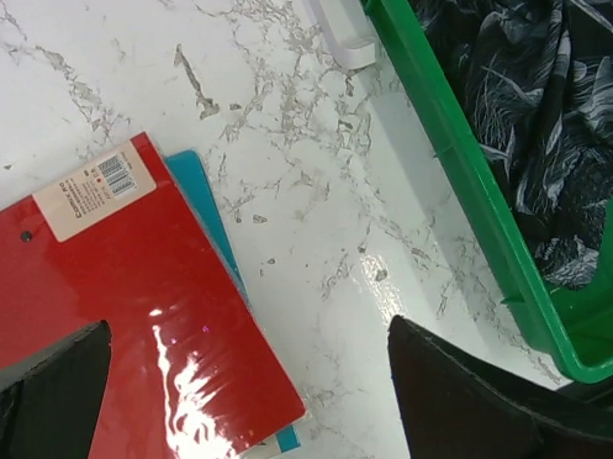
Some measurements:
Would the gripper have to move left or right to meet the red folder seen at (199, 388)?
left

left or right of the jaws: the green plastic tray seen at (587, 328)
right

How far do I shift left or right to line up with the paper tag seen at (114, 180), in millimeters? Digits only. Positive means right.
-98

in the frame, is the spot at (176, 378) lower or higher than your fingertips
lower

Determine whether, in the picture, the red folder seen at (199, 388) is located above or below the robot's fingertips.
below

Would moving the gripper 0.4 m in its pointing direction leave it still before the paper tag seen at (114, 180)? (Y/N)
N

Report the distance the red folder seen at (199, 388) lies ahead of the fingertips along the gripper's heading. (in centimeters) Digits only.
7.3

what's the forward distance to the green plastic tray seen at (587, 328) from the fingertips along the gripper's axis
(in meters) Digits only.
0.119

